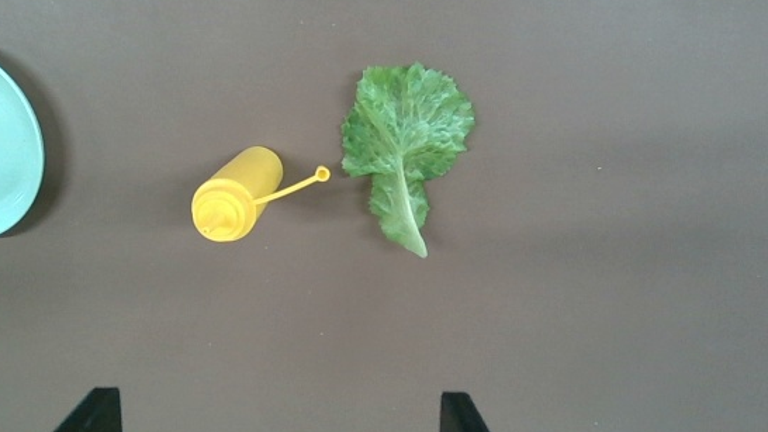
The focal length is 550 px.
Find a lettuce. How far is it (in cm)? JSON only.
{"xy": [410, 120], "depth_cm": 48.4}
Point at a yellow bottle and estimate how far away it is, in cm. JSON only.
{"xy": [231, 200], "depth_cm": 37.7}
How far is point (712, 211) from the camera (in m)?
0.502
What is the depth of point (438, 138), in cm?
48.4
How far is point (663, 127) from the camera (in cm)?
48.5
